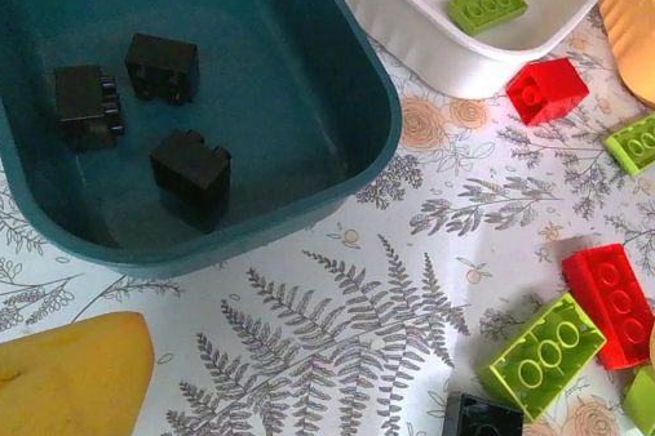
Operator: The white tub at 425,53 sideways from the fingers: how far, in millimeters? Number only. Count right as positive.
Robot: 19
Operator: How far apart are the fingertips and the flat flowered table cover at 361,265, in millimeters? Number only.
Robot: 180
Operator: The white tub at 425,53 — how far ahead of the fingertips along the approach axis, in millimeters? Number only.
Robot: 242
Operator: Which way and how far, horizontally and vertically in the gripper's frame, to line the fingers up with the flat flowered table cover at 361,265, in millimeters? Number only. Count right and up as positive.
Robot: (-18, -103)
